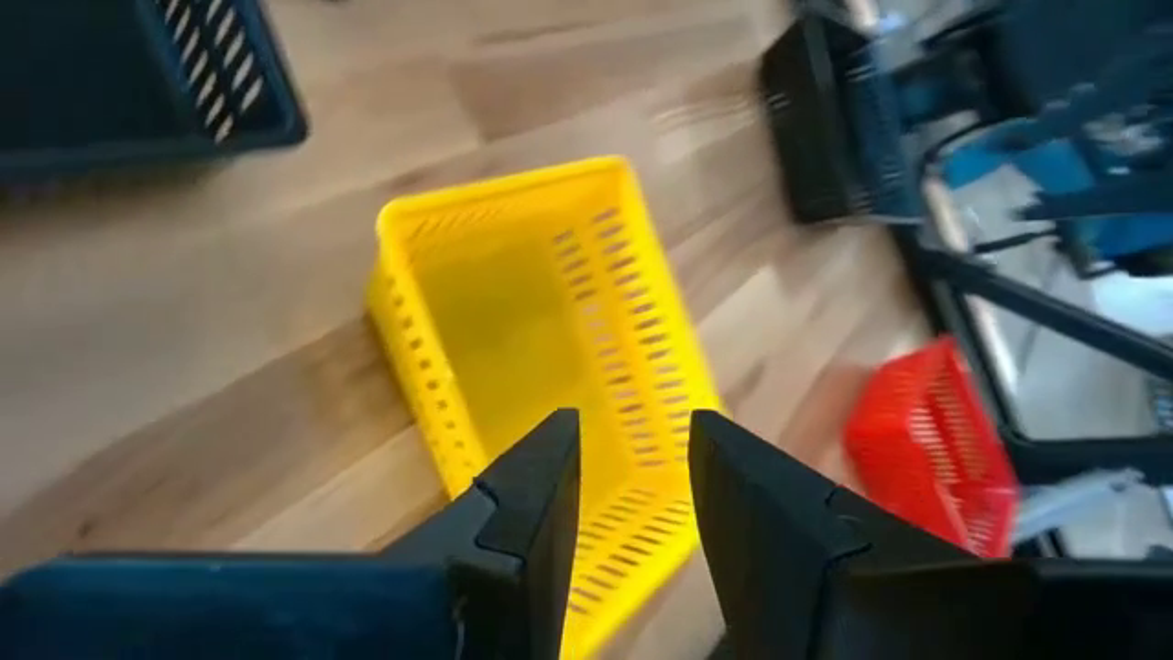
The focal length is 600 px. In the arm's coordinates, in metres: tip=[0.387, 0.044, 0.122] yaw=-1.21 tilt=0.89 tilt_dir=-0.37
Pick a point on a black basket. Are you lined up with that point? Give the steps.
Black basket: pixel (143, 83)
Where the gripper would land if lowered vertically: (374, 468)
Gap right in the picture ≈ -0.088 m
Gap up in the picture ≈ 0.115 m
Picture right, in the arm's axes = (cos(yaw), sin(yaw)) = (cos(-1.21), sin(-1.21)) = (0.353, -0.936)
Picture up, in the arm's axes = (-sin(yaw), cos(yaw)) = (0.936, 0.353)
Move = gap right * picture right + gap up * picture up = -0.088 * (0.353, -0.936) + 0.115 * (0.936, 0.353) = (0.077, 0.123) m
Goal = tip + move = (0.387, 0.044) + (0.077, 0.123) = (0.464, 0.167) m
Length of the move = sqrt(0.077^2 + 0.123^2) = 0.145 m
Lined up (within 0.02 m)? 0.145 >= 0.02, so no
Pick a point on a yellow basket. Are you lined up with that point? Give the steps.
Yellow basket: pixel (526, 310)
Where the gripper would land if lowered vertically: (374, 468)
Gap right in the picture ≈ 0.061 m
Gap up in the picture ≈ 0.071 m
Picture right, in the arm's axes = (cos(yaw), sin(yaw)) = (cos(-1.21), sin(-1.21)) = (0.353, -0.936)
Picture up, in the arm's axes = (-sin(yaw), cos(yaw)) = (0.936, 0.353)
Move = gap right * picture right + gap up * picture up = 0.061 * (0.353, -0.936) + 0.071 * (0.936, 0.353) = (0.088, -0.032) m
Goal = tip + move = (0.387, 0.044) + (0.088, -0.032) = (0.475, 0.012) m
Length of the move = sqrt(0.088^2 + (-0.032)^2) = 0.094 m
Lined up (within 0.02 m)? 0.094 >= 0.02, so no
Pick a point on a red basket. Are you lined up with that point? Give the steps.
Red basket: pixel (946, 503)
Where the gripper would land if lowered vertically: (374, 468)
Gap right in the picture ≈ 0.343 m
Gap up in the picture ≈ -0.013 m
Picture right, in the arm's axes = (cos(yaw), sin(yaw)) = (cos(-1.21), sin(-1.21)) = (0.353, -0.936)
Picture up, in the arm's axes = (-sin(yaw), cos(yaw)) = (0.936, 0.353)
Move = gap right * picture right + gap up * picture up = 0.343 * (0.353, -0.936) + (-0.013) * (0.936, 0.353) = (0.109, -0.326) m
Goal = tip + move = (0.387, 0.044) + (0.109, -0.326) = (0.496, -0.282) m
Length of the move = sqrt(0.109^2 + (-0.326)^2) = 0.344 m
Lined up (within 0.02 m)? 0.344 >= 0.02, so no
